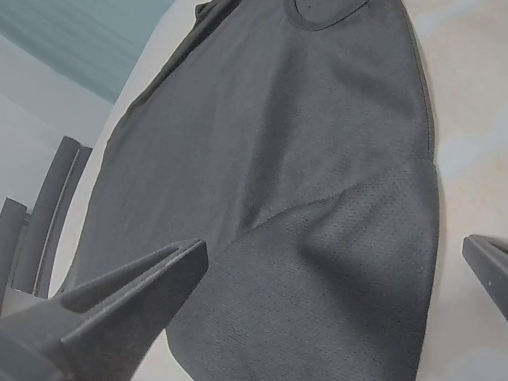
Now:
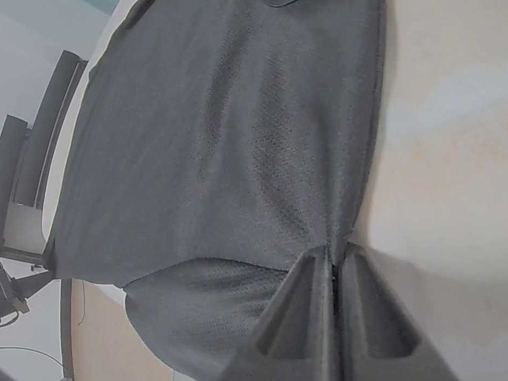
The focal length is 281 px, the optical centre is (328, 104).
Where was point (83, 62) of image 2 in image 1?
[85, 149]
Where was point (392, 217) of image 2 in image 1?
[486, 228]
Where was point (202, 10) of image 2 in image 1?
[237, 86]
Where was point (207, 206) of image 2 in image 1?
[288, 265]
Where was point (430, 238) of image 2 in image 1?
out of view
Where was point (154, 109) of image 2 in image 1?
[195, 184]
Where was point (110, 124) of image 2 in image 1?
[137, 204]
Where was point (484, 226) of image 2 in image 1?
out of view
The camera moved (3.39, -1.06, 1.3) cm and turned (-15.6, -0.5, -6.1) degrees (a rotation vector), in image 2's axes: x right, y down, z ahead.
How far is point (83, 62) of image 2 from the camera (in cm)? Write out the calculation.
Same point in image 1: (85, 149)
Lens distortion: too large to triangulate
Depth ≈ 178.8 cm
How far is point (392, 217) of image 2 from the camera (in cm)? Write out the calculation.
Same point in image 1: (486, 228)
Lens distortion: too large to triangulate
Depth ≈ 8.4 cm
